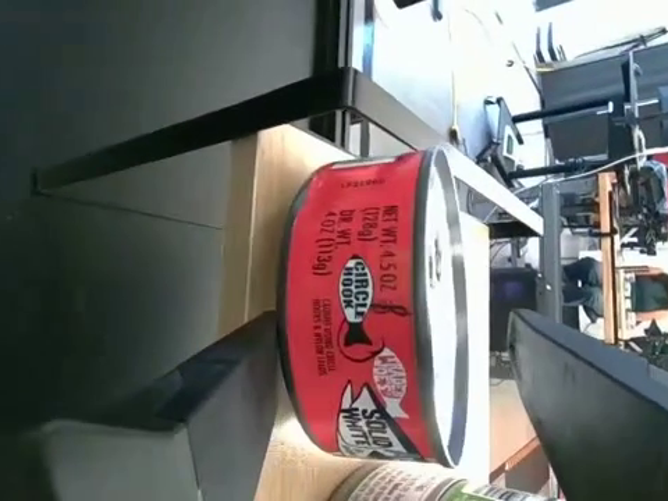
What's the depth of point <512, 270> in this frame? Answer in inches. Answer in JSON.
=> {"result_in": 101.8}
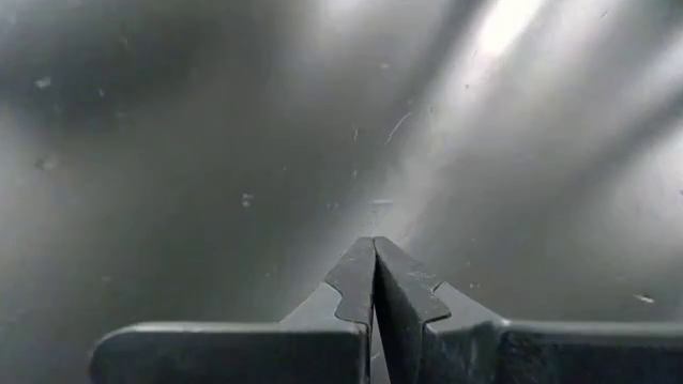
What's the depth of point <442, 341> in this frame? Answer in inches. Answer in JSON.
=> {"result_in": 2.1}
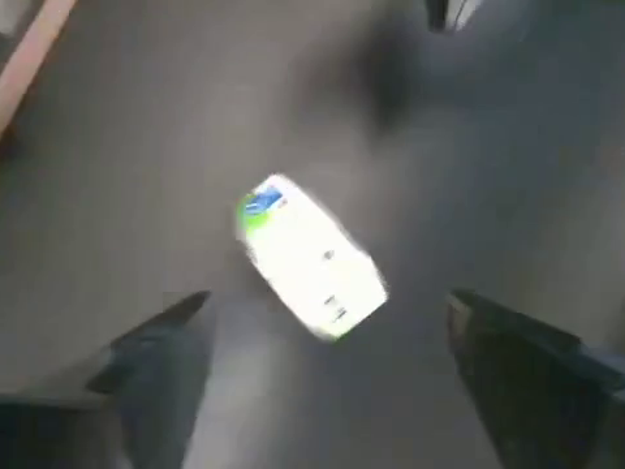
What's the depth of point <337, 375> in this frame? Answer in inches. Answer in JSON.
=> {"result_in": 10.2}
